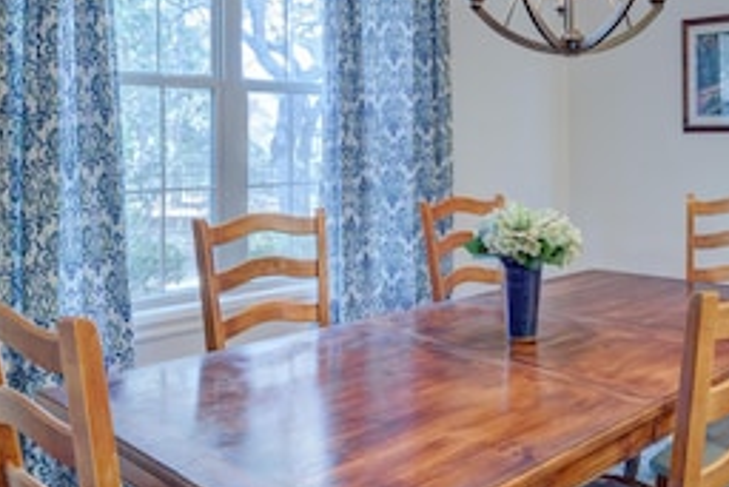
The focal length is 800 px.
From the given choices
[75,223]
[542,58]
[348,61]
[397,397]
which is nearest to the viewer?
[397,397]

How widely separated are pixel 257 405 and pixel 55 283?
1.31m

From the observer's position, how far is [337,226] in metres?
3.56

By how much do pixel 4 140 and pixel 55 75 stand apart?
0.84 ft

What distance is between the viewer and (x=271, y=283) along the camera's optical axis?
3659 millimetres

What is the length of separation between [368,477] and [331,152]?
2317 millimetres

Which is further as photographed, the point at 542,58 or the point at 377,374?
the point at 542,58

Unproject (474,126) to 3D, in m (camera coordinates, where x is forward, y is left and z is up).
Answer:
(4.20, -0.60, 0.63)

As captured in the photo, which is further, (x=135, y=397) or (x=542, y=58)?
(x=542, y=58)

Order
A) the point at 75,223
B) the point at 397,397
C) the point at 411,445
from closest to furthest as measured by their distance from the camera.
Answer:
the point at 411,445 → the point at 397,397 → the point at 75,223

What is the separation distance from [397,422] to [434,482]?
288 mm

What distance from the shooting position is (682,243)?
420 cm

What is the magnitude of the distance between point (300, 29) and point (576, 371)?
7.55 feet

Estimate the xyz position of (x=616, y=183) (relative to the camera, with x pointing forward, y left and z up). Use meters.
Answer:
(4.52, -1.49, 0.35)

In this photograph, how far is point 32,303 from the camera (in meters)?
2.77

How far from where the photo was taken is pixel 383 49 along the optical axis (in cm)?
367

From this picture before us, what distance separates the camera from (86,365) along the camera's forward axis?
117 centimetres

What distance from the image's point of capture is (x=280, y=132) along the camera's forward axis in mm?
3600

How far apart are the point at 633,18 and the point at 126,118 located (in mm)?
2876

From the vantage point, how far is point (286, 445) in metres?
1.54

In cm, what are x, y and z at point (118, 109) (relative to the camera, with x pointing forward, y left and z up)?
(291, 81, 47)

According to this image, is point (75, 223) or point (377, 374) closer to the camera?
point (377, 374)

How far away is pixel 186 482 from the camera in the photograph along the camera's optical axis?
1.42 m
